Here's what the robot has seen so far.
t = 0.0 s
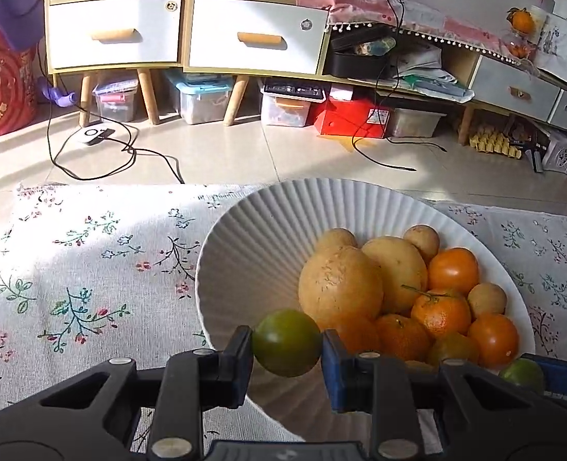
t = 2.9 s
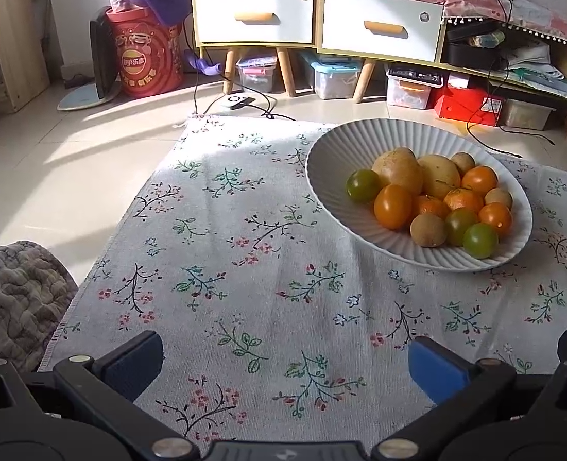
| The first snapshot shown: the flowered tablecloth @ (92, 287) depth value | 21cm |
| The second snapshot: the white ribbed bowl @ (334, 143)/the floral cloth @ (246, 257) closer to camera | the floral cloth |
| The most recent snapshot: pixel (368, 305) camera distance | 26cm |
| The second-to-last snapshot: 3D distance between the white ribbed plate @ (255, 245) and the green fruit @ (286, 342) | 10cm |
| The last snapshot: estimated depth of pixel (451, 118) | 117cm |
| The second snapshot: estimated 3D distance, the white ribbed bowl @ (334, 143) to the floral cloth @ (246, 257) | 14cm |
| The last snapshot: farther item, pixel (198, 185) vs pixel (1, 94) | pixel (1, 94) |
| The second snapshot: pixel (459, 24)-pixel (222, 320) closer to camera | pixel (222, 320) |
